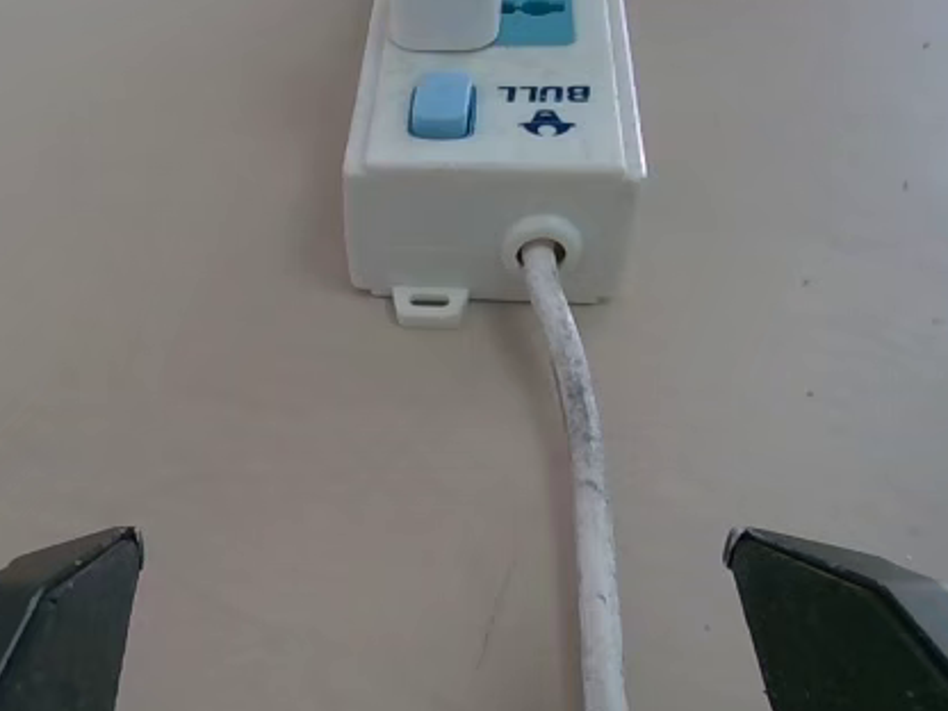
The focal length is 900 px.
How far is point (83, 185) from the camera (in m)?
0.220
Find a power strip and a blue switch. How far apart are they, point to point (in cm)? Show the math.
Power strip: pixel (497, 146), depth ≈ 16.7 cm
Blue switch: pixel (443, 105), depth ≈ 16.9 cm
Gap in the image plane ≈ 1.3 cm
Depth gap = 16.9 - 16.7 = 0.2 cm
Distance = sqrt(gap in the image plane^2 + depth gap^2) = sqrt(1.3^2 + 0.2^2) = 1.3 cm
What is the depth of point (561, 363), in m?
0.169
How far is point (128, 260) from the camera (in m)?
0.205
